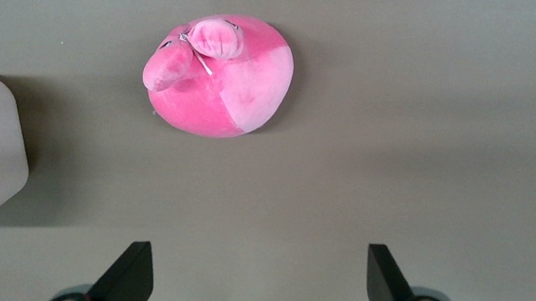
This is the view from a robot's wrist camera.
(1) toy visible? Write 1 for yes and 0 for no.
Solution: 1
